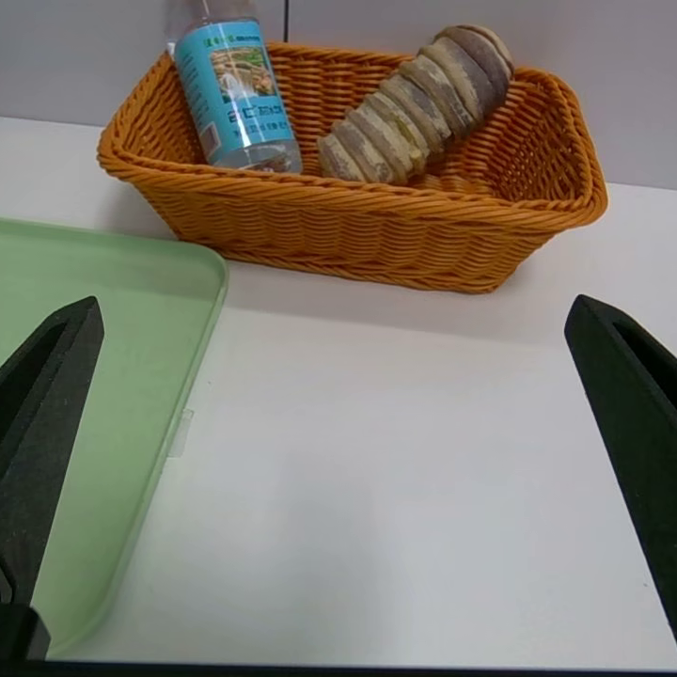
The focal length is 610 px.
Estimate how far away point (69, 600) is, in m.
0.26
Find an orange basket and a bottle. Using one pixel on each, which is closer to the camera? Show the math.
Orange basket: at (435, 233), depth ≈ 34.9 cm
Bottle: at (213, 34), depth ≈ 39.7 cm
Compare the depths: 34.9 < 39.7
Closer: orange basket
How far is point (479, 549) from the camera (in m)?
0.28
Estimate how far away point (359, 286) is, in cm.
41.5
